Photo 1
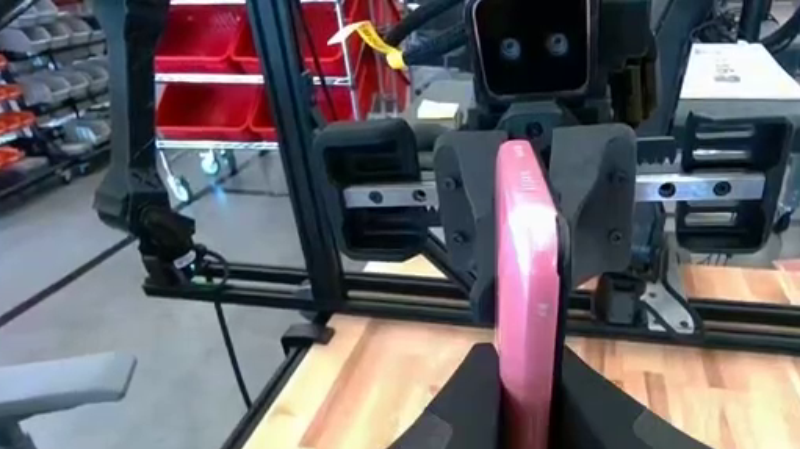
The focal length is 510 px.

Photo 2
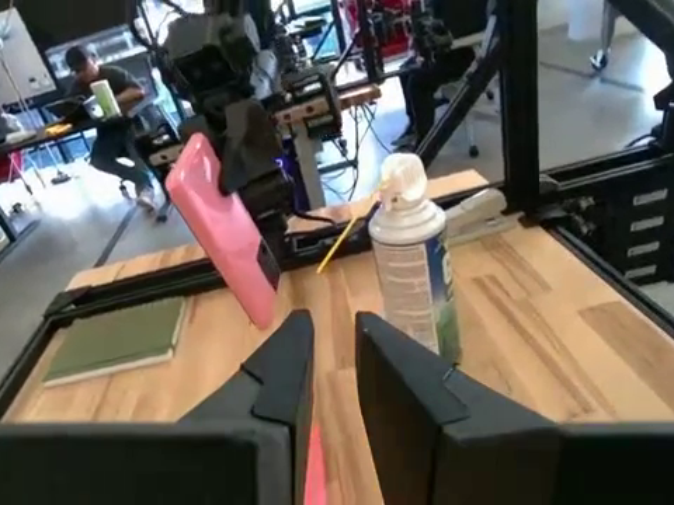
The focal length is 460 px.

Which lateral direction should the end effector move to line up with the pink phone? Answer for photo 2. Left.
